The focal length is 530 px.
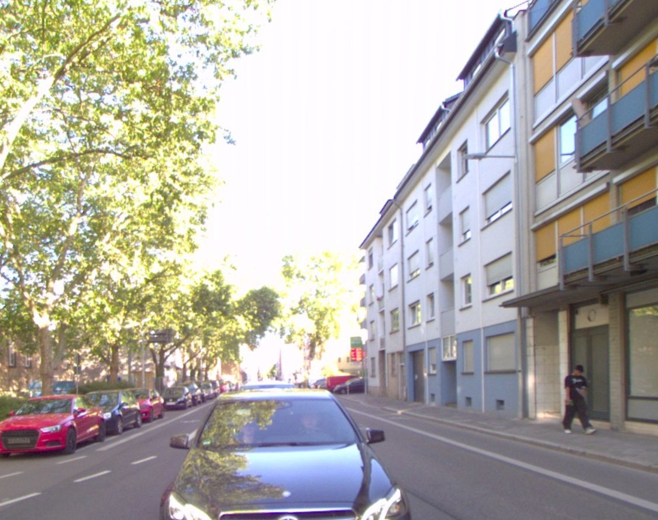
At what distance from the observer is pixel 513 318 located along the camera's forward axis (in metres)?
19.4

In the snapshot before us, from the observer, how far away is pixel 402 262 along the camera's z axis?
34887 millimetres

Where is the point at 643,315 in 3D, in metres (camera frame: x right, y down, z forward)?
(7.44, 1.48, 14.00)

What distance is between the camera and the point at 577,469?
384 inches

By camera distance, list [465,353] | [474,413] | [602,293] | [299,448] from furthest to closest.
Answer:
[465,353] > [474,413] > [602,293] > [299,448]

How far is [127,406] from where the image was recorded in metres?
16.5

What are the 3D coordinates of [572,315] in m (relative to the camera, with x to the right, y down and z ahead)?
(6.73, 1.72, 16.11)

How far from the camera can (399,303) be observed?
35.1 m

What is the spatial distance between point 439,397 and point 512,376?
7.94m

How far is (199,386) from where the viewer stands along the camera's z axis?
1467 inches

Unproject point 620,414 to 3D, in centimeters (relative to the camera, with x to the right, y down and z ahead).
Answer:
(701, 384, 1355)

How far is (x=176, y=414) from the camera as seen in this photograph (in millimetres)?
26506

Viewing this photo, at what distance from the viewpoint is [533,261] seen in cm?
1847

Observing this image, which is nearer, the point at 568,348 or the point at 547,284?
the point at 568,348

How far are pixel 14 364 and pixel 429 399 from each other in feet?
132

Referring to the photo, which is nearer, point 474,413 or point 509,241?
point 509,241

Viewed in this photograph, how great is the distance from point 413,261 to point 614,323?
18869mm

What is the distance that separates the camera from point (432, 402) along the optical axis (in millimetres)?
27671

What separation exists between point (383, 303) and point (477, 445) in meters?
26.7

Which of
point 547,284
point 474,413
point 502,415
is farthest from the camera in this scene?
point 474,413

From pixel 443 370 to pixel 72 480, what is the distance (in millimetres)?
20789

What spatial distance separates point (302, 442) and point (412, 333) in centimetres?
2721

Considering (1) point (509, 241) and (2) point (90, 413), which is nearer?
(2) point (90, 413)
